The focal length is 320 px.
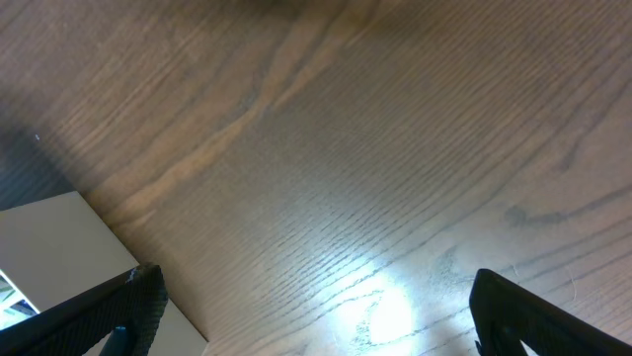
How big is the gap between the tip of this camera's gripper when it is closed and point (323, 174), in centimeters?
17.5

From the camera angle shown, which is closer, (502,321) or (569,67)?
(502,321)

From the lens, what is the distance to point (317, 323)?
0.292 meters

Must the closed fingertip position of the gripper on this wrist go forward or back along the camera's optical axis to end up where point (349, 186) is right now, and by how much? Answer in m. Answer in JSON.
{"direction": "forward", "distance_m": 0.171}

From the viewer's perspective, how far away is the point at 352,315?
287mm

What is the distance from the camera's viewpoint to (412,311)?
28.1cm

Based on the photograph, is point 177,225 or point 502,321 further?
point 177,225

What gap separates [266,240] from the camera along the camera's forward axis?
0.921 ft

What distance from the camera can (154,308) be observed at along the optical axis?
91 millimetres

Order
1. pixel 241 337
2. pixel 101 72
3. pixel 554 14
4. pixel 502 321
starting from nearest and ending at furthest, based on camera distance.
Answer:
pixel 502 321
pixel 554 14
pixel 101 72
pixel 241 337

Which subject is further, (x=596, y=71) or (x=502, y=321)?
(x=596, y=71)

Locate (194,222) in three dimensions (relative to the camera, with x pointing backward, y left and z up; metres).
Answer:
(-0.283, 0.105, -0.040)

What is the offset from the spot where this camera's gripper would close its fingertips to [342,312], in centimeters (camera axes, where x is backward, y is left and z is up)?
(-19.3, -2.6, -8.8)

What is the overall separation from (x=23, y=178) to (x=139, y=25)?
0.179 meters

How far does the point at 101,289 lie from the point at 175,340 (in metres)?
0.244

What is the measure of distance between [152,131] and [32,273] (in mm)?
130

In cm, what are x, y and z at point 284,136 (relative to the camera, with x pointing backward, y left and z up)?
(-26.3, 2.3, 3.2)

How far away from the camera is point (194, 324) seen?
30.3 centimetres

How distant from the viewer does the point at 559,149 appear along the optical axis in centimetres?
24.6

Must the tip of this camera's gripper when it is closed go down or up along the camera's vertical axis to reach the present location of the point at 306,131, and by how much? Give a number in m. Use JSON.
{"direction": "up", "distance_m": 0.072}

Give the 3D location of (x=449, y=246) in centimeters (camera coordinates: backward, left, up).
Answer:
(-26.8, -11.5, -5.9)

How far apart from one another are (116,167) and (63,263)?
0.281 ft

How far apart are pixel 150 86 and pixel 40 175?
0.136m

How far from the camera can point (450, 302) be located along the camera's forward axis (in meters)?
0.277

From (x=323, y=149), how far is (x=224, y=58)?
0.352ft

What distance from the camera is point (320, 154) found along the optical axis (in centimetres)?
26.3

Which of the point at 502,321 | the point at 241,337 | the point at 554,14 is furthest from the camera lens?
the point at 241,337
